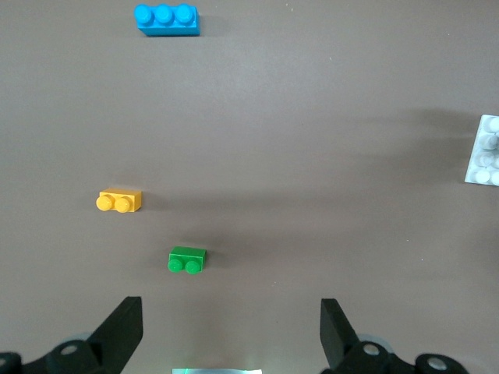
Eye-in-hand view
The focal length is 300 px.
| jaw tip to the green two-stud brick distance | 417 millimetres |
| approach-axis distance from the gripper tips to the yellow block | 371 millimetres |
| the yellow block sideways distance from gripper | left 235 millimetres |
